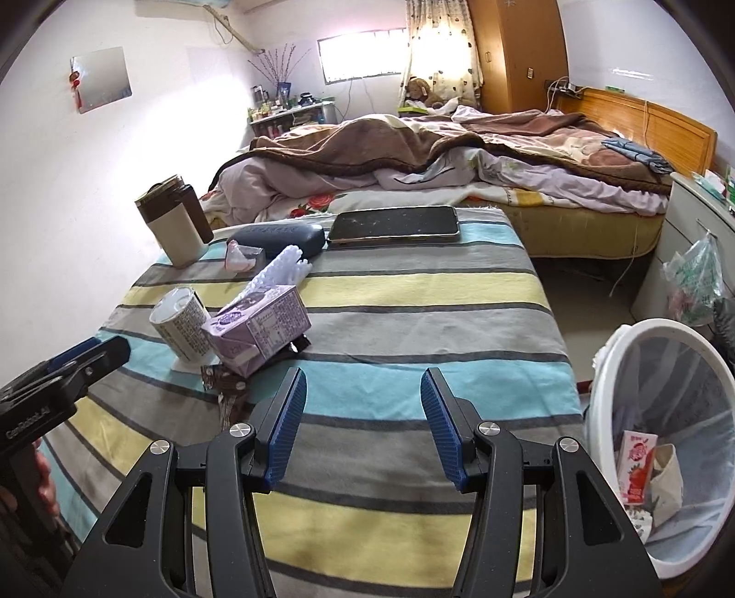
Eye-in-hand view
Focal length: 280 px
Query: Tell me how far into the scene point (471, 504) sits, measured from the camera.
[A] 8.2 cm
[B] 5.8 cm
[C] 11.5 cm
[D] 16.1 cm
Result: [C]
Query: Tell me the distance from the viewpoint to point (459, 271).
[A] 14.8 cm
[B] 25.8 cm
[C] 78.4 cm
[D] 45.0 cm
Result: [B]
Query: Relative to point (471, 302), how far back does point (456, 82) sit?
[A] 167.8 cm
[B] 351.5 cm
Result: [A]
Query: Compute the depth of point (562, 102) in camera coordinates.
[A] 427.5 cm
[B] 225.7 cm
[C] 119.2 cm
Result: [C]
